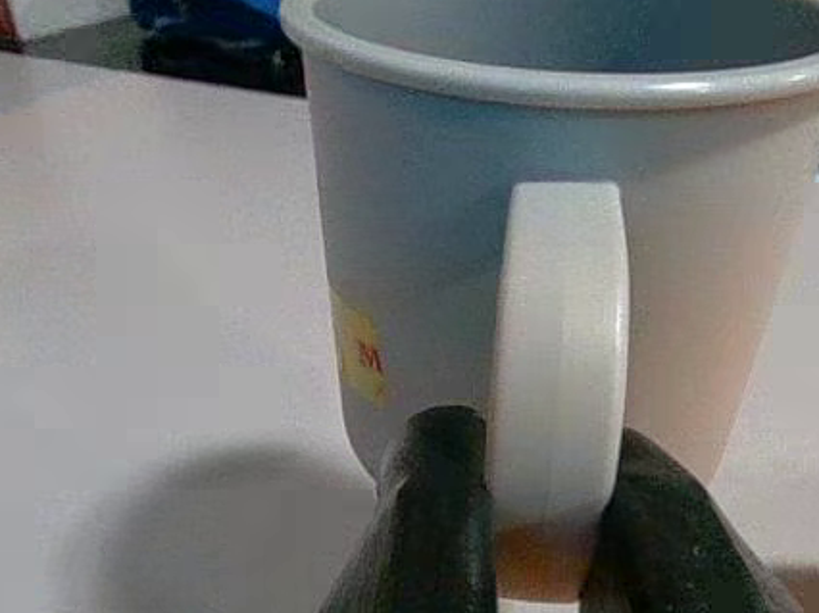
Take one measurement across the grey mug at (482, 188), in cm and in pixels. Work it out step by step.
Actual size: about 8.1 cm
Edges: (312, 123), (771, 300)
Size in pixels = sqrt((771 - 312)^2 + (300 - 123)^2) = 492 px
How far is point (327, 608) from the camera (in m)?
0.07
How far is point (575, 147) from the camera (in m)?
0.10
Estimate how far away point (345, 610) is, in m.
0.07
